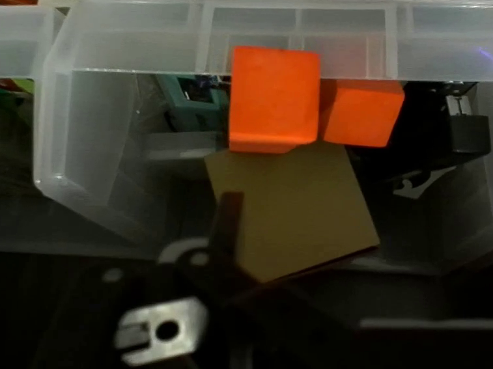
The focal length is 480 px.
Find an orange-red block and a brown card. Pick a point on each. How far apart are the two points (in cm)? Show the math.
Orange-red block: pixel (274, 98), depth ≈ 19.2 cm
Brown card: pixel (305, 218), depth ≈ 32.6 cm
Gap in the image plane ≈ 6.8 cm
Depth gap = 32.6 - 19.2 = 13.4 cm
Distance = sqrt(gap in the image plane^2 + depth gap^2) = sqrt(6.8^2 + 13.4^2) = 15.0 cm
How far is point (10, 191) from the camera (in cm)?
49.1
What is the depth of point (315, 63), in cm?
19.5
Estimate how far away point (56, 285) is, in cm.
55.3
